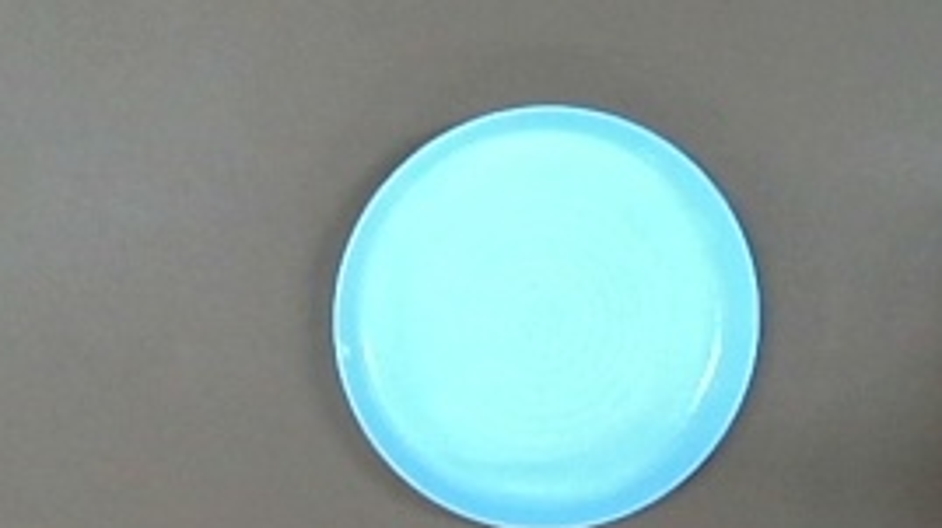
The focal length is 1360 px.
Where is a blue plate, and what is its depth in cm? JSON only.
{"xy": [551, 316], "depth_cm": 60.6}
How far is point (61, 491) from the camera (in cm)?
62.2
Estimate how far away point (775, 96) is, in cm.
60.1
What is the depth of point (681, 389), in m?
0.607
